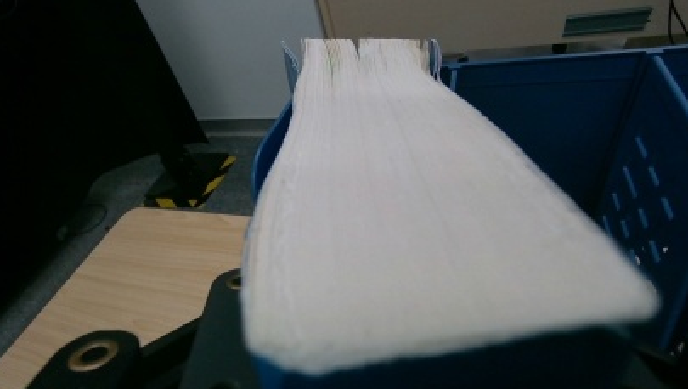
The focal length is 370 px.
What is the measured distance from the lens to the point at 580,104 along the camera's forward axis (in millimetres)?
185

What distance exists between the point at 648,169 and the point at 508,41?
1.299 m

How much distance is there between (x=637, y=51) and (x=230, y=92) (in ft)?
5.627

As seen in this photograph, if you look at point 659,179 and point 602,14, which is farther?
point 602,14

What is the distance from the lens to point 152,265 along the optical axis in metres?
0.517

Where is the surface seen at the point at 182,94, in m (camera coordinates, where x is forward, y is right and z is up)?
(1.417, -0.626, 0.388)

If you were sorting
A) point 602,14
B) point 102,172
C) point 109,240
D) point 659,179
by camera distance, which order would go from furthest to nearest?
1. point 102,172
2. point 602,14
3. point 109,240
4. point 659,179

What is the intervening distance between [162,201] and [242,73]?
660mm

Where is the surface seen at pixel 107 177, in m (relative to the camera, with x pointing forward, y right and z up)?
(1.807, -1.175, 0.084)

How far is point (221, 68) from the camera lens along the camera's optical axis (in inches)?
63.42

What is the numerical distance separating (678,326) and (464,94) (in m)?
0.132

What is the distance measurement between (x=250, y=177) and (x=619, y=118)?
59.66 inches

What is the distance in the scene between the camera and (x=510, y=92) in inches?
7.49

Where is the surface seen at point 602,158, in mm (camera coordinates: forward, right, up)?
(203, 142, 20)

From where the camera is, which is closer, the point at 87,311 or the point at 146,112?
the point at 87,311

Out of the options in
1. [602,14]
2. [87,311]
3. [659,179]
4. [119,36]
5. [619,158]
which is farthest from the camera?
[119,36]

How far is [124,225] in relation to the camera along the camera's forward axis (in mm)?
595

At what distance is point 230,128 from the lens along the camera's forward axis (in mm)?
1852

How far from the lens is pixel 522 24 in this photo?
1.222 m

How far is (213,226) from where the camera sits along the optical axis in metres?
0.546

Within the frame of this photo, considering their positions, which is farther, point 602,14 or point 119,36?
point 119,36

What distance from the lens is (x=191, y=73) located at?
1665mm

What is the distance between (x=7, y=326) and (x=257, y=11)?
145.1 cm
